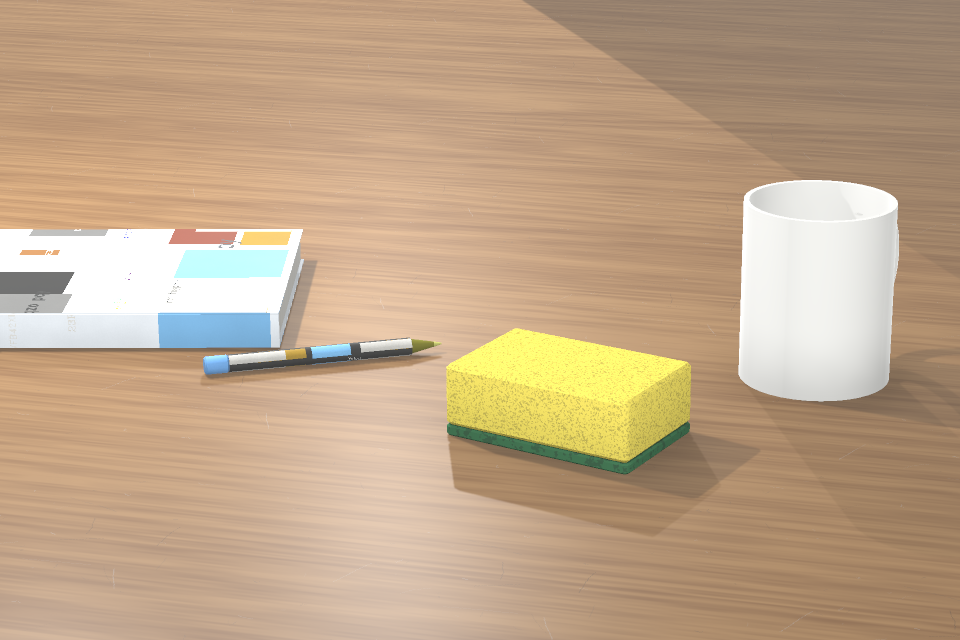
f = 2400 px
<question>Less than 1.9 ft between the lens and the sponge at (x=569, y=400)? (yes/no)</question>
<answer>No.</answer>
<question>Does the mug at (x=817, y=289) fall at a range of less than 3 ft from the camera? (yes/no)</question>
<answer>No.</answer>
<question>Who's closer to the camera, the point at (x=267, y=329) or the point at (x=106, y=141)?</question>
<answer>The point at (x=267, y=329).</answer>
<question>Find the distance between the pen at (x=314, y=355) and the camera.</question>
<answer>4.5 ft.</answer>
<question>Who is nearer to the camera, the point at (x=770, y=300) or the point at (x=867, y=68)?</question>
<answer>The point at (x=770, y=300).</answer>
